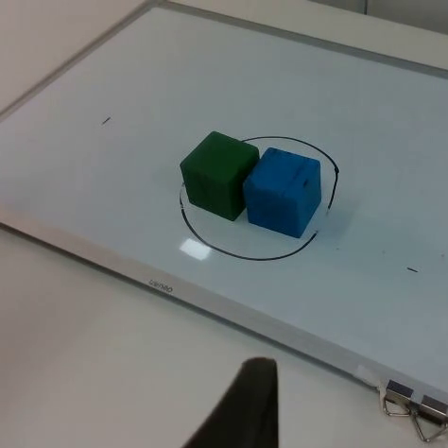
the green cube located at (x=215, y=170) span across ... 0.055 metres.
